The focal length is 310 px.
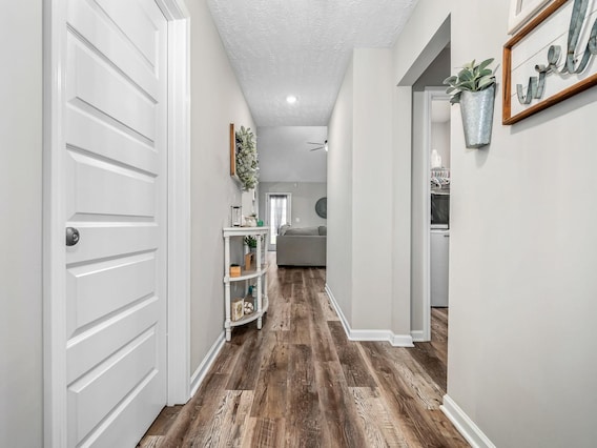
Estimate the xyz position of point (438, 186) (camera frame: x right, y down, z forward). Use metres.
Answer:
(1.69, -0.45, 3.84)

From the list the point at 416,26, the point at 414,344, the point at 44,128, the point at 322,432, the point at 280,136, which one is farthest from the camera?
the point at 280,136

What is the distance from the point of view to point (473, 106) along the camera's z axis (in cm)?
136

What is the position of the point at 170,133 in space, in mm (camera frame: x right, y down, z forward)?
(-691, -490, 1650)

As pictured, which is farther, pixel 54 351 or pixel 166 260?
pixel 166 260

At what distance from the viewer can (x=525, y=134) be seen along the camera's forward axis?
1150 mm

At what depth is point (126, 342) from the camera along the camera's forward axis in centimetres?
125

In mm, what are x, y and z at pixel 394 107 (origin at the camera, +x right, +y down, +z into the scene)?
(803, -976, 2652)

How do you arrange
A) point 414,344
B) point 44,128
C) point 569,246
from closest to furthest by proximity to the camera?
point 44,128 < point 569,246 < point 414,344

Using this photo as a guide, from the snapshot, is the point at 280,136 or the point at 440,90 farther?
the point at 280,136

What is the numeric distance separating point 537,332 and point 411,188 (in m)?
1.74

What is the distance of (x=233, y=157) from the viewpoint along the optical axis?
2926 millimetres

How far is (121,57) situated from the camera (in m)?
1.20

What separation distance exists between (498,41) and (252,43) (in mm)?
1945

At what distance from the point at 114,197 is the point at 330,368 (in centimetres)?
174

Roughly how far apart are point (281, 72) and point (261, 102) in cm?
91

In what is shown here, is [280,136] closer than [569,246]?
No

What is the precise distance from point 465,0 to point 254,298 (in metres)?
2.68

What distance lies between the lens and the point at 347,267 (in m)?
2.99

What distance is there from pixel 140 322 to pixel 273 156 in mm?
8776

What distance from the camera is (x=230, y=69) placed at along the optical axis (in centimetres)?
295

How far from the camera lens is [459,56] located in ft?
5.26

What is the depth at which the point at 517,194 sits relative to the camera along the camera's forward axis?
1.18m
